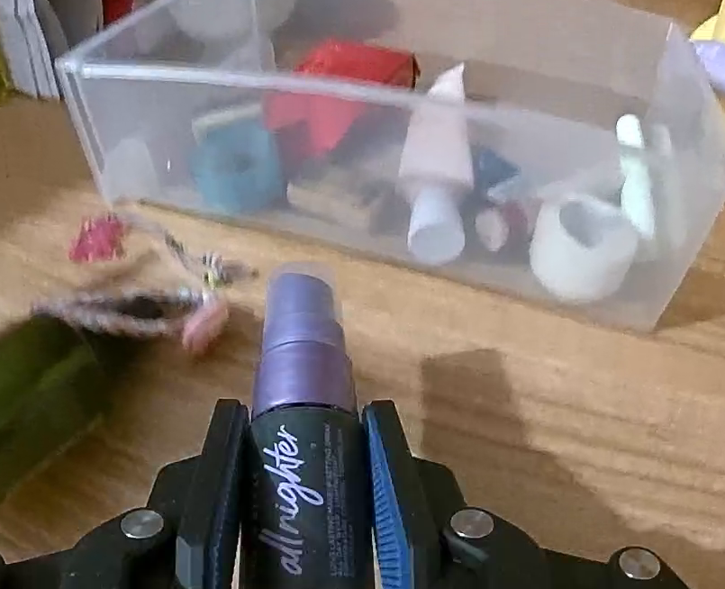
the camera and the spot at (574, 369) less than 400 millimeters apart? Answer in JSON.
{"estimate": true}
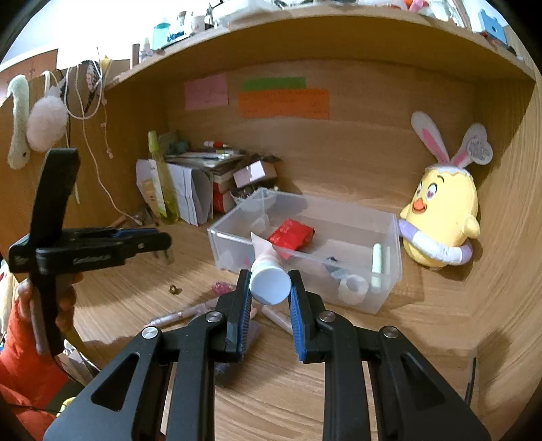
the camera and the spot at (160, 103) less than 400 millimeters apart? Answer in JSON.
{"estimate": false}
